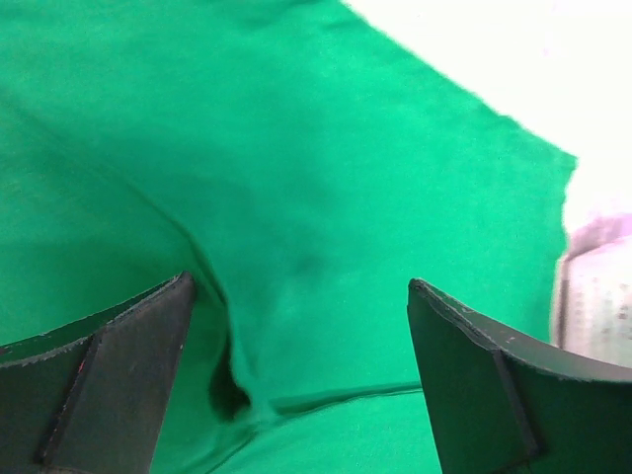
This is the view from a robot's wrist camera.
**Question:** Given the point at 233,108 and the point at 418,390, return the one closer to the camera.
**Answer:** point at 233,108

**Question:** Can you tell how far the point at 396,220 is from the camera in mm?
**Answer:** 252

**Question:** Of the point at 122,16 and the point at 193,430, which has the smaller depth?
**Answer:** point at 122,16

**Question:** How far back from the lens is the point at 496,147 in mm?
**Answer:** 320

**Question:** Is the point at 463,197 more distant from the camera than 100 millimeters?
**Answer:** Yes

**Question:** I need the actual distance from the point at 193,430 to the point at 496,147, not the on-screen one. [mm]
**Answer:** 301

